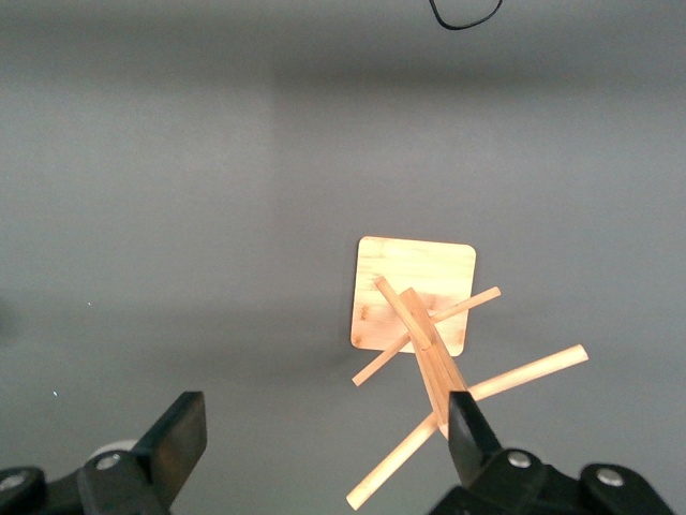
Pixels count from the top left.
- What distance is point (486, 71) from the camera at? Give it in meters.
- 0.552 meters
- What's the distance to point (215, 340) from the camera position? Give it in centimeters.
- 61.2 centimeters
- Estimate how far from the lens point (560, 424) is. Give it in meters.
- 0.619 meters
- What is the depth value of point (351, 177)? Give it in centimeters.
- 57.6 centimeters
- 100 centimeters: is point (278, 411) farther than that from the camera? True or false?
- false
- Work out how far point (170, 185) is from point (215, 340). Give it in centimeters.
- 23.3 centimeters
